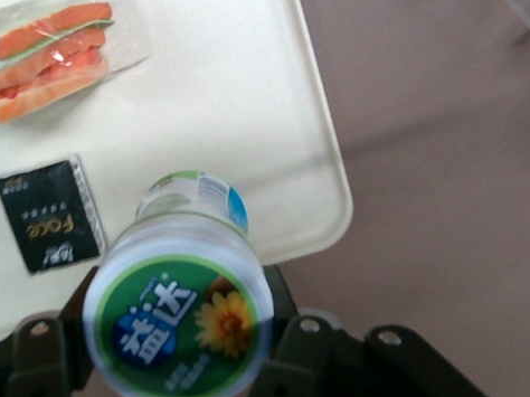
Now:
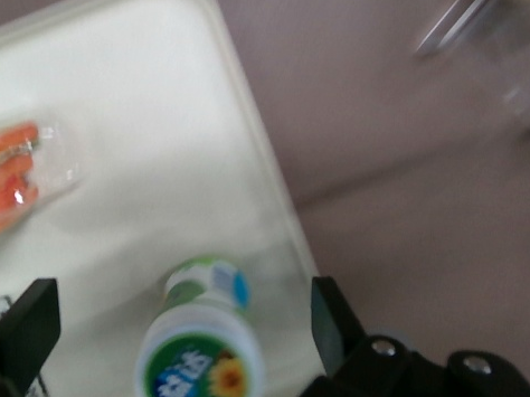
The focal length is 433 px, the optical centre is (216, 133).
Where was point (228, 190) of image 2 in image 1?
[271, 72]
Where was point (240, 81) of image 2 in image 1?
out of view
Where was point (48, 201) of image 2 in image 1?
[115, 74]
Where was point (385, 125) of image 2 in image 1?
[405, 25]
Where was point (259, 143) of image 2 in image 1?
[300, 33]
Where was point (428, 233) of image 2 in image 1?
[433, 119]
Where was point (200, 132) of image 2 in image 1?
[251, 21]
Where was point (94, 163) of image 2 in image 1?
[158, 43]
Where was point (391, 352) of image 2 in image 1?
on the gripper
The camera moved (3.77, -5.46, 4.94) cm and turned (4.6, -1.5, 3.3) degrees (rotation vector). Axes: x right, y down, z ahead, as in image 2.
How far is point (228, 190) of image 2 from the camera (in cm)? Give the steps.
In image 1: (271, 72)
Lens distortion: small
With the camera's turn undone = (271, 72) rotated by (-4.6, 1.5, -3.3) degrees = (279, 104)
Parallax in y = 104 - 190 = -86 px
Pixels from centre = 104 - 133 = -29 px
Depth = (focal length · move down - pixels from centre · move ahead) / parallax = (433 · (-5.46) - (-29) · 4.94) / (-86) = (-2364.18 - (-143.26)) / (-86) = -2220.92 / (-86) = 25.8 cm
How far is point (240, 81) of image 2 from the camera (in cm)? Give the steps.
In image 1: out of view, so can't triangulate
Depth by eye ≈ 25.2 cm
